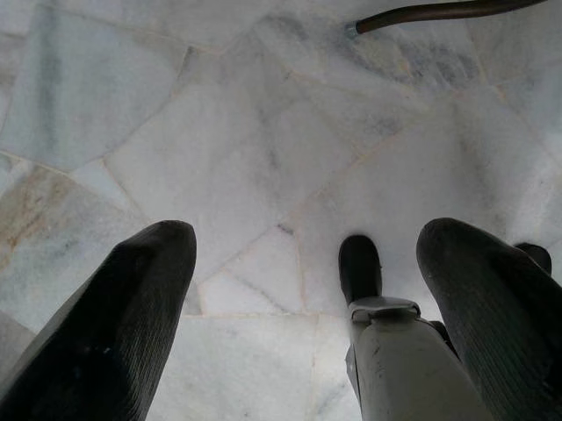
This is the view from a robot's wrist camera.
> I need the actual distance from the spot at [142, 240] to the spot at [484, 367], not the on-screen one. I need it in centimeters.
7.6 cm.
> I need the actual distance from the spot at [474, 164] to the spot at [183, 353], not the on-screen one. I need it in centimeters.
63.0 cm.
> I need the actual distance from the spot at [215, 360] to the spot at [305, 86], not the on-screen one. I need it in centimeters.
53.1 cm.
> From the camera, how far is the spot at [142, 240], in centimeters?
7.8 cm.
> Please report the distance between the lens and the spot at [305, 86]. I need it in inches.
25.5 in.
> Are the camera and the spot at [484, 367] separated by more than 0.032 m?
Yes.
